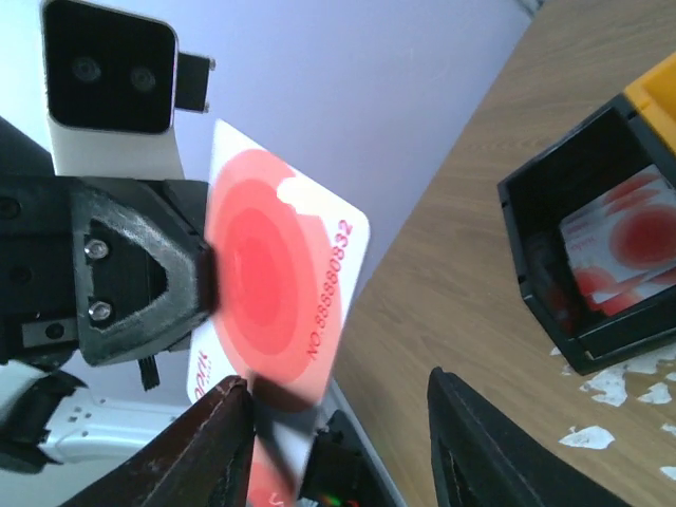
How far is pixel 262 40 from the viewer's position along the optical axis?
2.057 feet

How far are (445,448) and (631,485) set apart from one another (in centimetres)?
25.2

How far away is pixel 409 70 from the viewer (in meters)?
0.70

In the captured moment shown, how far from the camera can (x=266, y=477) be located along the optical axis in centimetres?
9.3

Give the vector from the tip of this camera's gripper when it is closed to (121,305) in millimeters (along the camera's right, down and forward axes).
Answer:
(-75, -16, 45)

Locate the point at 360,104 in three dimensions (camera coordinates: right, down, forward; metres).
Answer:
(0.035, -0.252, 0.688)

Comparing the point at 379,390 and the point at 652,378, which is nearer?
the point at 652,378

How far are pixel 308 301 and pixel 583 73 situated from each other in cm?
58.1

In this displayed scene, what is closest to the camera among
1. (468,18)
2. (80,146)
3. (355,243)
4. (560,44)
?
(355,243)

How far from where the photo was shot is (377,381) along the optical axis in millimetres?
531

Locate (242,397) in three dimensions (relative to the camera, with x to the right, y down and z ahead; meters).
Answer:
(-0.021, 0.031, 0.089)

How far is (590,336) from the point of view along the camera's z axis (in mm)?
285

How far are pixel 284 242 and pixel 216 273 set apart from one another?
3.7cm

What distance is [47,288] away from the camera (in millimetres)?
147

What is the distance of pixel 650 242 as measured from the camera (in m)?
0.31

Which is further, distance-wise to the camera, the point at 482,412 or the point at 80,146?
the point at 80,146

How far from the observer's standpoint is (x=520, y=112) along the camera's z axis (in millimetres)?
579

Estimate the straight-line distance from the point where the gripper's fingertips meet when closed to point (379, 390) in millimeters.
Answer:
448

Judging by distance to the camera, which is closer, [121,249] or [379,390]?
[121,249]

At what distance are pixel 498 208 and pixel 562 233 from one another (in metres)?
0.13

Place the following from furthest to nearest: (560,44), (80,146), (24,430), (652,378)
(560,44) → (24,430) → (652,378) → (80,146)

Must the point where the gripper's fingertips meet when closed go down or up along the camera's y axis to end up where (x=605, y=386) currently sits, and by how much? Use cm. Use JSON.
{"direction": "down", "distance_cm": 6.2}

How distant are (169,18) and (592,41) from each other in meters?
0.57

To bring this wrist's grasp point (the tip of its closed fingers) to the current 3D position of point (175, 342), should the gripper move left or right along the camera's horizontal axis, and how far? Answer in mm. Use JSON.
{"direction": "left", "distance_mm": 50}

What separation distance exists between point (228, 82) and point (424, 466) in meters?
0.58

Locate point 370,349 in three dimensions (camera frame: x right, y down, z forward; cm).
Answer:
(4.3, 13.3, 58.9)

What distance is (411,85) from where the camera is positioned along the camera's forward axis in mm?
706
